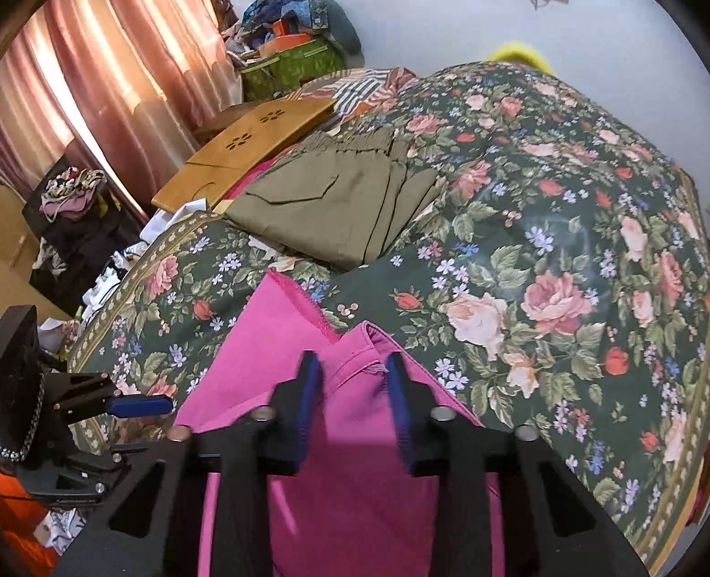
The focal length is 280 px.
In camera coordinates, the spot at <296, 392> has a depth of 9.1 cm.
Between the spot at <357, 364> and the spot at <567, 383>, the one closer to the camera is the spot at <357, 364>.
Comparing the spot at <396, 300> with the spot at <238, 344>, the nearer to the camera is the spot at <238, 344>.
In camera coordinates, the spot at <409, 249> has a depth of 24.5 cm.
